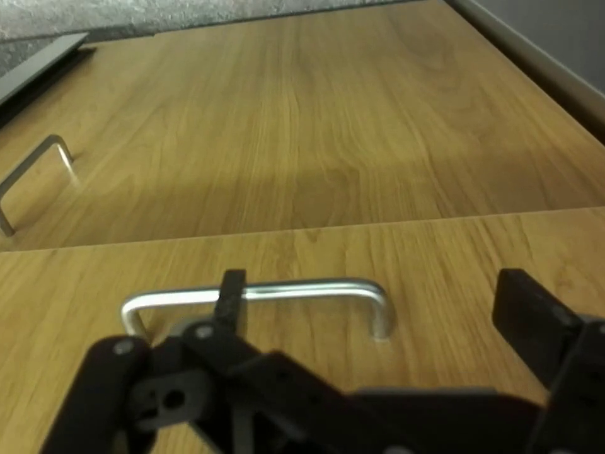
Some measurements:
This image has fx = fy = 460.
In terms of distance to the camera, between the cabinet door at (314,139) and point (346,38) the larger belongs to point (346,38).
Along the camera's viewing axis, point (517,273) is 6 in out.
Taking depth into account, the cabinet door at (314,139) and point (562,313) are 11 in apart.
